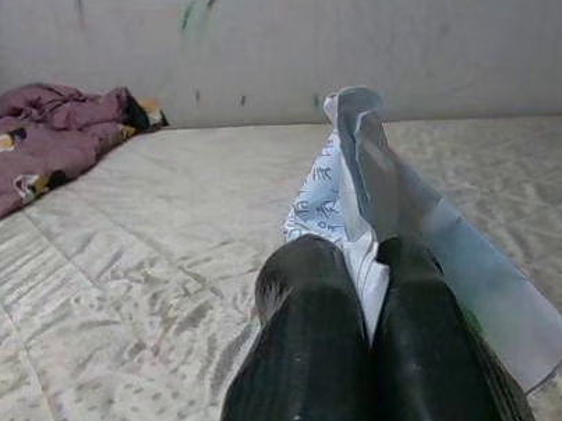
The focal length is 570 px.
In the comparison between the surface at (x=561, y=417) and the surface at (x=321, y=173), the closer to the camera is the surface at (x=321, y=173).
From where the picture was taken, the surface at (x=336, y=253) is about 8.6 centimetres away.
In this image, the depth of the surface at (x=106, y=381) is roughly 47.1 centimetres.
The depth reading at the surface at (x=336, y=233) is 10.2 centimetres.
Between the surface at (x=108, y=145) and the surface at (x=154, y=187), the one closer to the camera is the surface at (x=154, y=187).
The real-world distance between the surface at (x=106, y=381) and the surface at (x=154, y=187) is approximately 54.9 centimetres.
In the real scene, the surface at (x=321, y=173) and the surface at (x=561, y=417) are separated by 36.3 centimetres, point to point.
